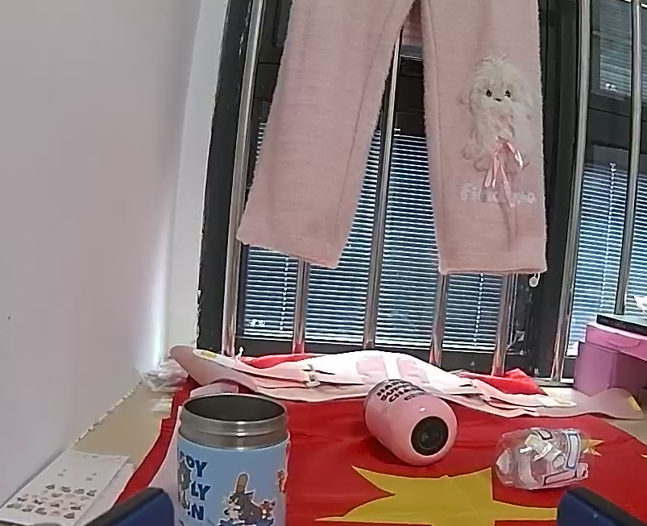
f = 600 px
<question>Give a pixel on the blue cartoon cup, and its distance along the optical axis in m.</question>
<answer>[232, 480], 0.393 metres</answer>
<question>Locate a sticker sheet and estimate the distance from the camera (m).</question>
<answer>[61, 492], 0.499 metres</answer>
